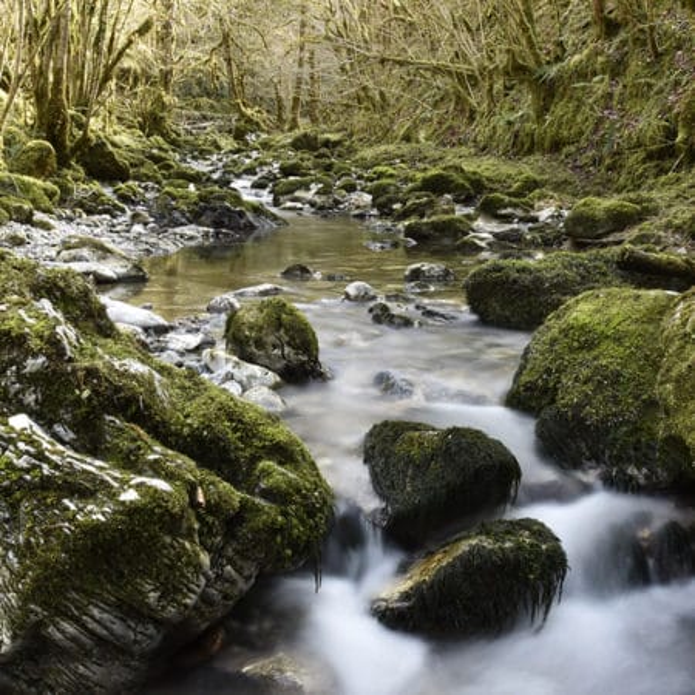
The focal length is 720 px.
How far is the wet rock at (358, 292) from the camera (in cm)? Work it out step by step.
Edges: (343, 292), (376, 292)
True size ≈ 32.0 cm
Size in pixels = 376 − 343 = 33 px
Depth = focal length × true size ÷ size in pixels = 720 × 32.0 ÷ 33 = 698.2 cm
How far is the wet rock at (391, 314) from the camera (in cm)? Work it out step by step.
Edges: (367, 311), (415, 319)
True size ≈ 41.3 cm
Size in pixels = √((415 − 367)² + (319 − 311)²) = 49 px
Depth = focal length × true size ÷ size in pixels = 720 × 41.3 ÷ 49 = 606.9 cm
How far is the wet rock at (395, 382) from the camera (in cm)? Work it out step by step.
Edges: (373, 376), (412, 394)
True size ≈ 27.4 cm
Size in pixels = √((412 − 373)² + (394 − 376)²) = 43 px
Depth = focal length × true size ÷ size in pixels = 720 × 27.4 ÷ 43 = 458.8 cm
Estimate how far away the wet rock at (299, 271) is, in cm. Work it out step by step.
Edges: (280, 272), (314, 272)
True size ≈ 37.9 cm
Size in pixels = 314 − 280 = 34 px
Depth = focal length × true size ÷ size in pixels = 720 × 37.9 ÷ 34 = 802.6 cm
